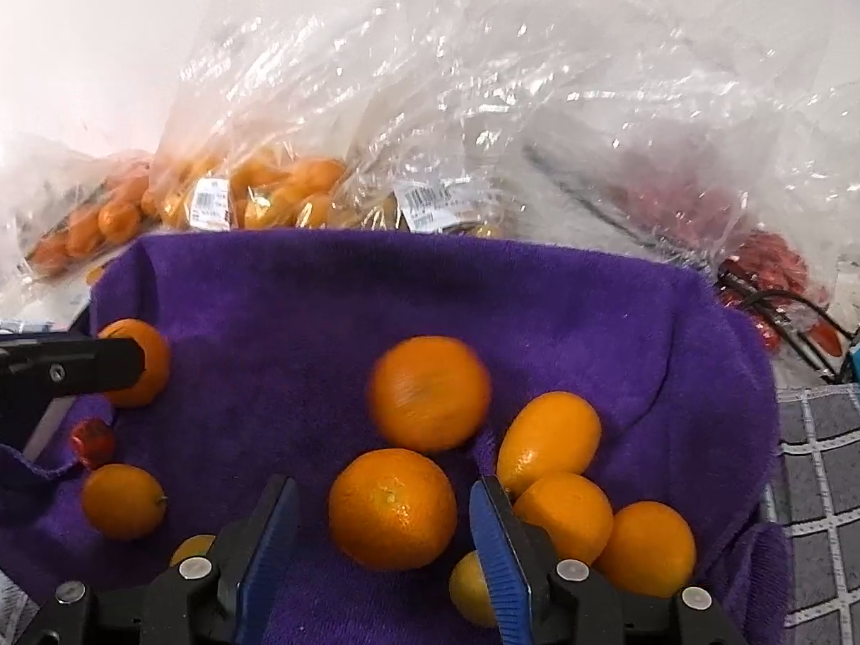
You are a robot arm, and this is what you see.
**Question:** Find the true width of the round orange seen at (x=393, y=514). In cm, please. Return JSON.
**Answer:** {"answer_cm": 3.5}

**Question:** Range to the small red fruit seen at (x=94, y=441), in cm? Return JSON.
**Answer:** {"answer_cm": 16.5}

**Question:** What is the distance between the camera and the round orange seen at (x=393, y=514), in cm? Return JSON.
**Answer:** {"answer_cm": 10.8}

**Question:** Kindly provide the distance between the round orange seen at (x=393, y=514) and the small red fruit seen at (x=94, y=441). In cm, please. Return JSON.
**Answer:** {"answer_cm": 14.6}

